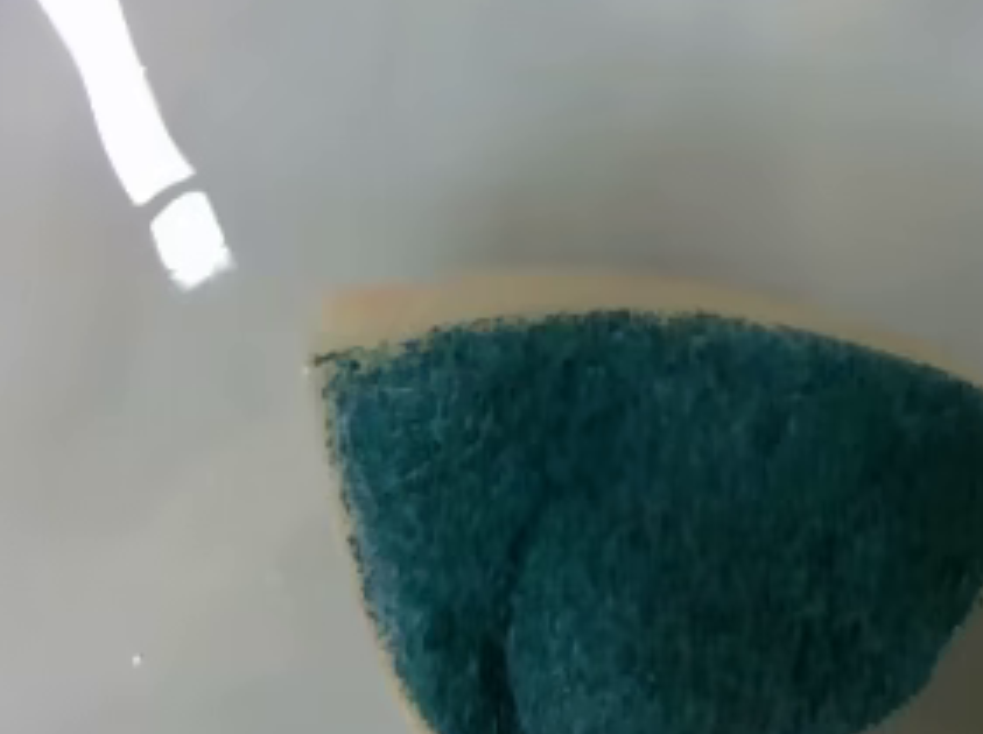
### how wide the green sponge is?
5.3 cm

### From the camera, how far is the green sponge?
9.8 cm

